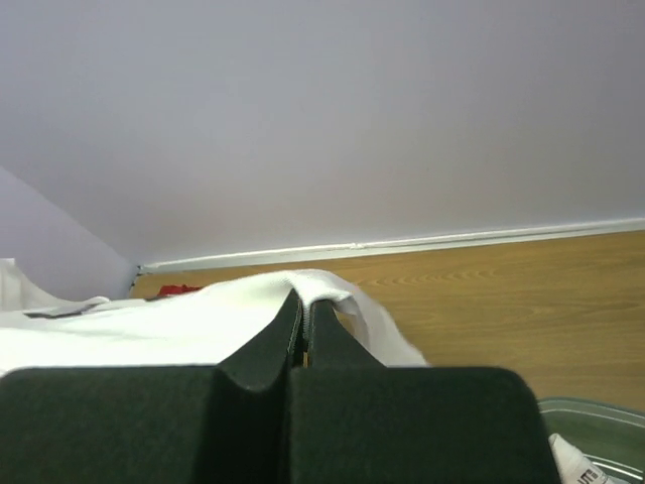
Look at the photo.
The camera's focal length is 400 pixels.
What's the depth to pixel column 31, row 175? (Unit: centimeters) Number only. 81.6
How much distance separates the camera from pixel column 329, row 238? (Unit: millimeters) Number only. 821
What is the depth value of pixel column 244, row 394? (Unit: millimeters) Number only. 43
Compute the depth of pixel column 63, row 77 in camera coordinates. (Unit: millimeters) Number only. 596
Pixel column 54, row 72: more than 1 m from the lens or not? No
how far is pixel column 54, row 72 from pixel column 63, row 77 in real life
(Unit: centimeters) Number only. 1.2
